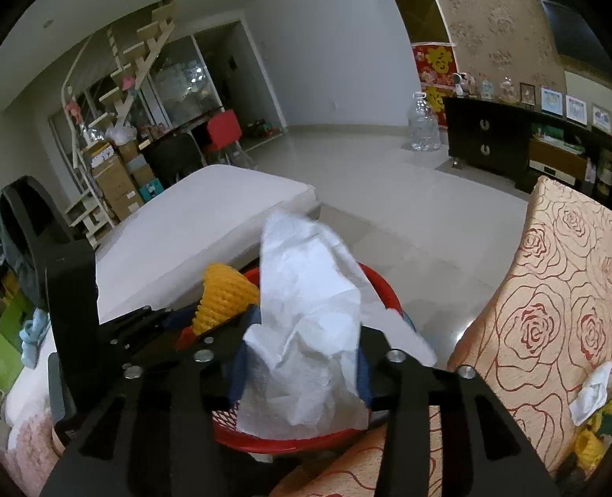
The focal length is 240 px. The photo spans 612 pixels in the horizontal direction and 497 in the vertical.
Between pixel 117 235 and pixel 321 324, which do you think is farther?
pixel 117 235

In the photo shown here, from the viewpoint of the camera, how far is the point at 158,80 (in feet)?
7.329

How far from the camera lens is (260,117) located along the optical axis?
3768mm

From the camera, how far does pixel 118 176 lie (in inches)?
65.28

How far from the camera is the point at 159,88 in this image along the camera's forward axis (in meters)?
2.289

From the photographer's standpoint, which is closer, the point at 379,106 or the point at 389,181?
the point at 389,181

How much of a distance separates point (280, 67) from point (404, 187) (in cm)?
263.2

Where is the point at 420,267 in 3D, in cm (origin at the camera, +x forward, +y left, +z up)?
(78.5, -39.8, -6.4)

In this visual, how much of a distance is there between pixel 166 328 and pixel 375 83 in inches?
91.25

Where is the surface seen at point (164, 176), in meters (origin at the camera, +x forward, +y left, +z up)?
(2.008, 1.367, 0.710)

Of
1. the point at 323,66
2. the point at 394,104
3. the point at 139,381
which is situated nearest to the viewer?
the point at 139,381

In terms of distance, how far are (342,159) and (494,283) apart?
1.474 meters

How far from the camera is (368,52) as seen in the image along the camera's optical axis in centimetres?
154.5

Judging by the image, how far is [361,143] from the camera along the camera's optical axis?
1970mm

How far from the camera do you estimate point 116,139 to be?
157.9cm

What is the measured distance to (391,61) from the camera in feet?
4.758

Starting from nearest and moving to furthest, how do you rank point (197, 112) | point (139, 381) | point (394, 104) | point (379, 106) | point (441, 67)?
point (139, 381) < point (441, 67) < point (394, 104) < point (379, 106) < point (197, 112)

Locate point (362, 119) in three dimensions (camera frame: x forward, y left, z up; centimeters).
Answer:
(217.4, -57.5, 130.1)

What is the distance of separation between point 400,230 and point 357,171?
0.733 m

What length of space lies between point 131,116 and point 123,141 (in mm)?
1100

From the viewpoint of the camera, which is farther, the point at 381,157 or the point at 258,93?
the point at 258,93

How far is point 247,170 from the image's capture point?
710 mm

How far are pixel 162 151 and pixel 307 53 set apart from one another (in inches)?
73.31
